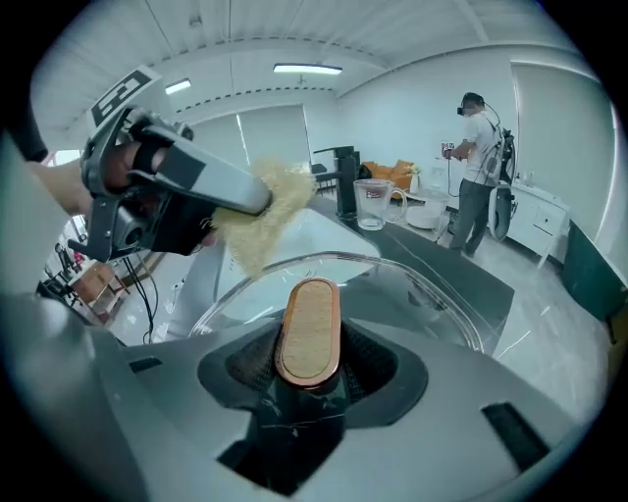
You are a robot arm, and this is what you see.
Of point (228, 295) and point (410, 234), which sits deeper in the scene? point (410, 234)
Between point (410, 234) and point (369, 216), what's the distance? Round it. about 10cm
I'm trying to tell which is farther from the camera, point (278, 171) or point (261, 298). point (261, 298)
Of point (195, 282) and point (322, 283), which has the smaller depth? point (322, 283)
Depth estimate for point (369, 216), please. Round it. about 30cm
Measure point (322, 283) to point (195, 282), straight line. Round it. about 29cm
